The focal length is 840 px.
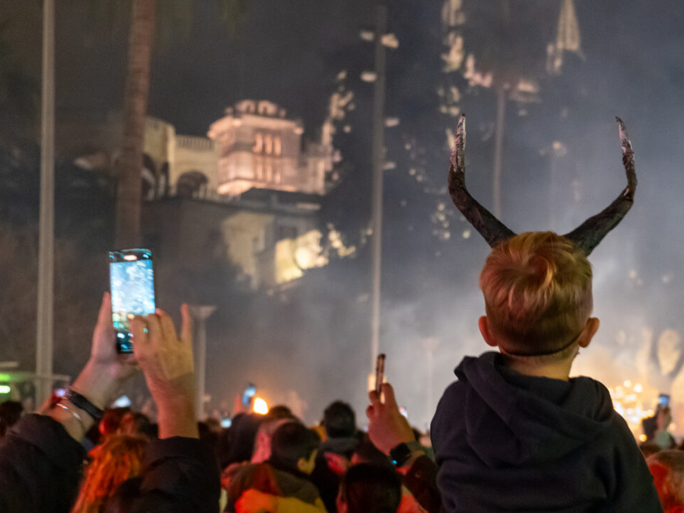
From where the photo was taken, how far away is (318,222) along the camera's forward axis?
2799 centimetres

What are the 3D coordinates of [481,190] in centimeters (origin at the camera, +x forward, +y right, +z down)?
(3456, 569, -269)

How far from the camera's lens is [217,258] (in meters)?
24.5

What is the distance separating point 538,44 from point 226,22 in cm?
1466

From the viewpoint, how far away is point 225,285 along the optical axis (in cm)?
2461

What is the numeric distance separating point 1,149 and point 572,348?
58.5ft

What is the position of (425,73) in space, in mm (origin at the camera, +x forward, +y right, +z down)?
(32737, 3235, -7088)

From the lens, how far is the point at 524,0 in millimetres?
35170

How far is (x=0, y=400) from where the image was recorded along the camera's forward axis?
9.44 m

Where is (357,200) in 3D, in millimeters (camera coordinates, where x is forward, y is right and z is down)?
(29097, 522, -1933)

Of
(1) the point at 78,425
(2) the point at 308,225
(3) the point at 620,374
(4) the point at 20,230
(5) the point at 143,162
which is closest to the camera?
(1) the point at 78,425

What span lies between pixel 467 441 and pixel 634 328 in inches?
1356

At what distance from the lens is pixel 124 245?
1779 centimetres

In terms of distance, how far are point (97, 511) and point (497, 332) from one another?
4.66 feet

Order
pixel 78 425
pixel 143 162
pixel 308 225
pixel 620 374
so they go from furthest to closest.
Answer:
1. pixel 620 374
2. pixel 308 225
3. pixel 143 162
4. pixel 78 425

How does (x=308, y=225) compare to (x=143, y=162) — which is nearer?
(x=143, y=162)

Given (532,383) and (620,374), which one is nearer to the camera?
(532,383)

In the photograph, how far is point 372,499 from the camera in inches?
113

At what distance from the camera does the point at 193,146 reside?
2433 cm

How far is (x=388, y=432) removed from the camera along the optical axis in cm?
264

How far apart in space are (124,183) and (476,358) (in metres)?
17.8

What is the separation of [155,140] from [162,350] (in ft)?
74.0

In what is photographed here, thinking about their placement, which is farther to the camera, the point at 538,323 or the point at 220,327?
the point at 220,327
